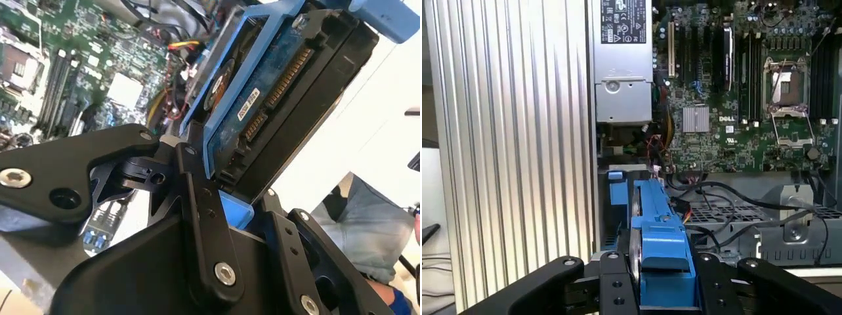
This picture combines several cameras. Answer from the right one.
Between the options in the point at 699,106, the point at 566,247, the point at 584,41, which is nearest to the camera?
the point at 584,41

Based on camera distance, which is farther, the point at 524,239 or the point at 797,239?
the point at 797,239

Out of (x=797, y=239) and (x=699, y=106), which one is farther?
(x=699, y=106)

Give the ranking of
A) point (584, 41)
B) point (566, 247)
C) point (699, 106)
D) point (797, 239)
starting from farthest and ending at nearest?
point (699, 106)
point (797, 239)
point (566, 247)
point (584, 41)

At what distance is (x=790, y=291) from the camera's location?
8.8cm

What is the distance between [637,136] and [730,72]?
160 millimetres

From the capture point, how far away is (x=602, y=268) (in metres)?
0.10

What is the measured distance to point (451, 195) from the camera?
0.31 meters

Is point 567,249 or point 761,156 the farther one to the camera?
point 761,156

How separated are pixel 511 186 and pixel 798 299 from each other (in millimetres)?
300

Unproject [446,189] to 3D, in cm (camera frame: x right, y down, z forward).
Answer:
(-22.2, 3.4, 30.8)

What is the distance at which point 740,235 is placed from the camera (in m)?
0.37

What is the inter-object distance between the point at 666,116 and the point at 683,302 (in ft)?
1.00

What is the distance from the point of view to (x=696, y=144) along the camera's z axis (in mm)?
451

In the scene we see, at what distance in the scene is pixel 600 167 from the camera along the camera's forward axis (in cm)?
31.6

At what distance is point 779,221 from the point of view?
0.38 m

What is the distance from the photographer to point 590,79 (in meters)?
0.29

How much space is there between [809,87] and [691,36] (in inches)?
8.70

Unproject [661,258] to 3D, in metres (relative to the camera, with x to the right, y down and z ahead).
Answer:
(0.011, 0.037, 0.097)

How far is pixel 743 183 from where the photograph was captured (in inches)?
18.31

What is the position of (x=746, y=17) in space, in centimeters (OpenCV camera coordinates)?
(19.2, -24.0, 43.0)

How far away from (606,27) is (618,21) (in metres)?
0.02

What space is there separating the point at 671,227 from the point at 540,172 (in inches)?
9.15
